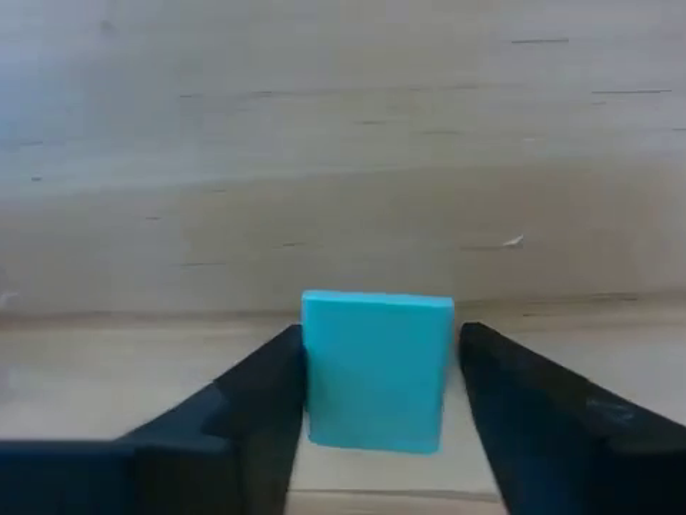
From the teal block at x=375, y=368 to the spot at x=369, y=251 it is 26 millimeters.
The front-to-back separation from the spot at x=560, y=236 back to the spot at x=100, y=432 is 35 millimeters.
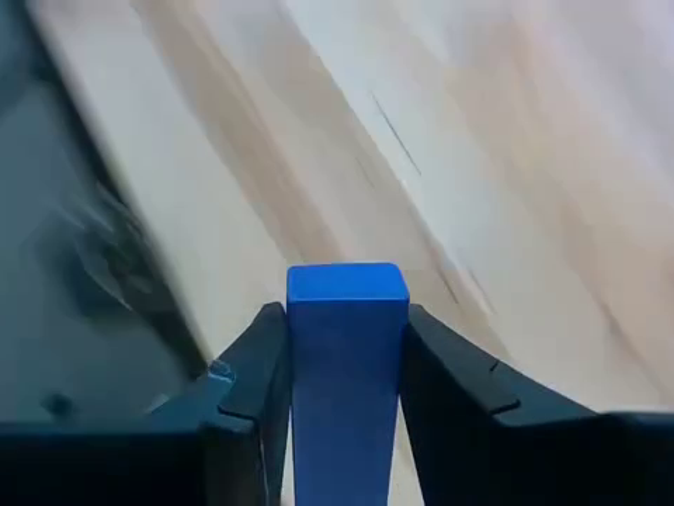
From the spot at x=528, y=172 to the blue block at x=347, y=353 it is 168 millimeters.
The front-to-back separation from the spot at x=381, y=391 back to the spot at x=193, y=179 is 170 millimeters.
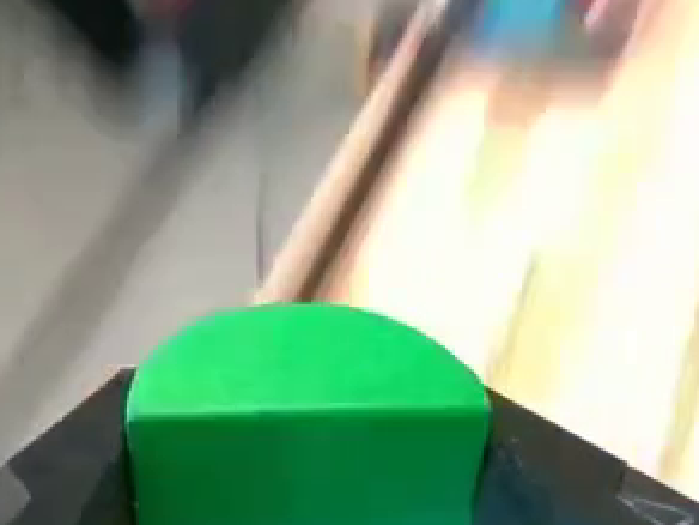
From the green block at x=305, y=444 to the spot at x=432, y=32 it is 626 millimeters.
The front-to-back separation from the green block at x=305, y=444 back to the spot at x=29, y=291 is 1869 millimeters.
